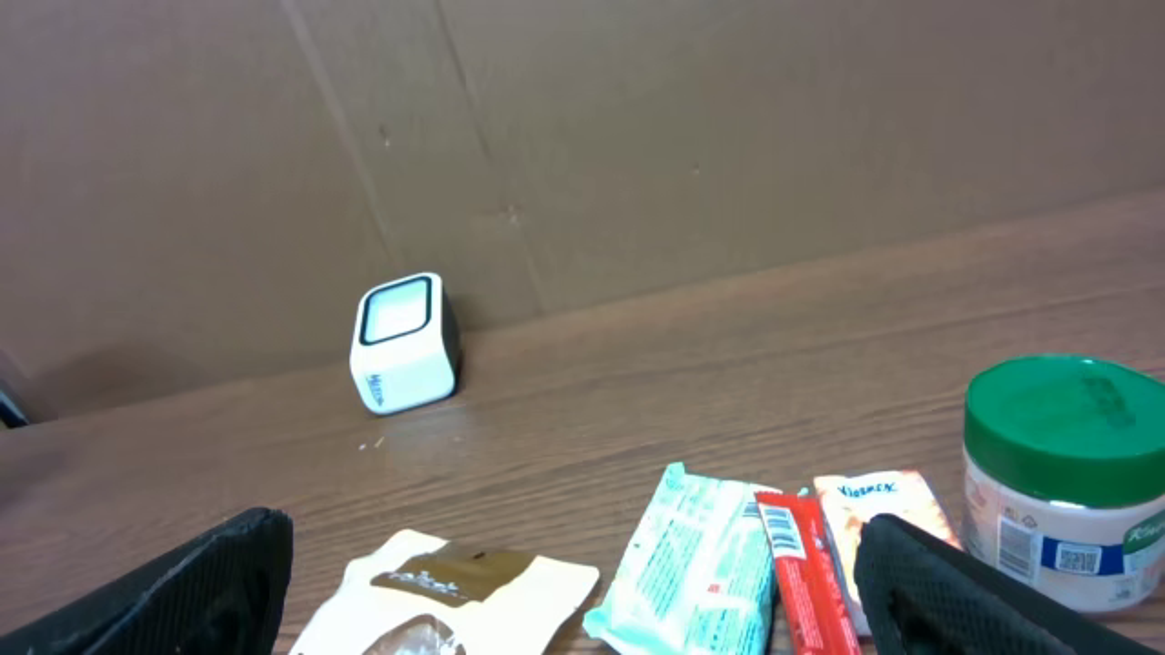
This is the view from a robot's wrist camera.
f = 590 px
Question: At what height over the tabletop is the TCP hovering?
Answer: 18.6 cm

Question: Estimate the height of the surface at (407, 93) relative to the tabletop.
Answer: 25.8 cm

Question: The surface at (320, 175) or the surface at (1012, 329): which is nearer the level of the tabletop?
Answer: the surface at (1012, 329)

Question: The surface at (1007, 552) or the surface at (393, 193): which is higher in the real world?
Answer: the surface at (393, 193)

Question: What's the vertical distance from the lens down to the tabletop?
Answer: 25.5 cm

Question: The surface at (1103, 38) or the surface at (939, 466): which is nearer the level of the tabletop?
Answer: the surface at (939, 466)

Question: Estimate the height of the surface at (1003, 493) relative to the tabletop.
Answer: 5.6 cm

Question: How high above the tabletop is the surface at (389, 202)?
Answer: 16.3 cm

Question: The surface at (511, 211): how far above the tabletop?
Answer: 12.0 cm

